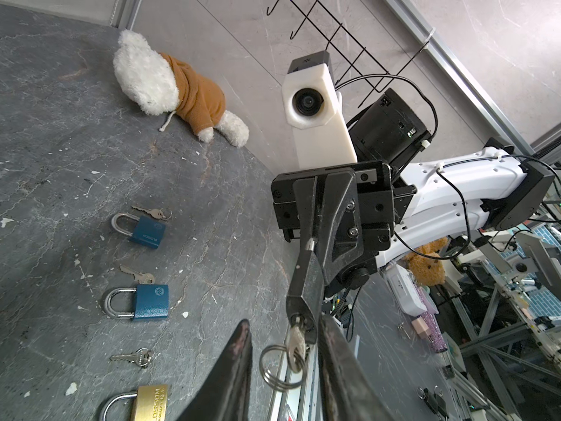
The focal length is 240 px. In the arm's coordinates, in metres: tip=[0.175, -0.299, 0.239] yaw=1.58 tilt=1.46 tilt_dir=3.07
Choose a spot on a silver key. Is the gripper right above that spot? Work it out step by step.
Silver key: at (294, 340)
Going straight down, the gripper lands: below the picture
Offset right in the picture ≈ 0.010 m
Offset up in the picture ≈ 0.004 m
Picture right, in the arm's axes = (cos(yaw), sin(yaw)) = (cos(1.58), sin(1.58)) = (-0.009, 1.000)
Picture up, in the arm's axes = (-sin(yaw), cos(yaw)) = (-1.000, -0.009)
Move = offset right × picture right + offset up × picture up = 0.010 × (-0.009, 1.000) + 0.004 × (-1.000, -0.009) = (-0.004, 0.010) m
Goal = tip + move = (0.175, -0.299) + (-0.004, 0.010) = (0.171, -0.289) m
Length of the move = √((-0.004)² + 0.010²) = 0.011 m
Lined up (within 0.02 m)? 0.011 < 0.02, so yes
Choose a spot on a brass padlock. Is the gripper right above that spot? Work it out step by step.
Brass padlock: at (148, 402)
Going straight down, the gripper lands: below the picture
Offset right in the picture ≈ 0.001 m
Offset up in the picture ≈ 0.033 m
Picture right, in the arm's axes = (cos(yaw), sin(yaw)) = (cos(1.58), sin(1.58)) = (-0.009, 1.000)
Picture up, in the arm's axes = (-sin(yaw), cos(yaw)) = (-1.000, -0.009)
Move = offset right × picture right + offset up × picture up = 0.001 × (-0.009, 1.000) + 0.033 × (-1.000, -0.009) = (-0.033, 0.001) m
Goal = tip + move = (0.175, -0.299) + (-0.033, 0.001) = (0.142, -0.298) m
Length of the move = √((-0.033)² + 0.001²) = 0.033 m
Lined up (within 0.02 m)? 0.033 ≥ 0.02, so no
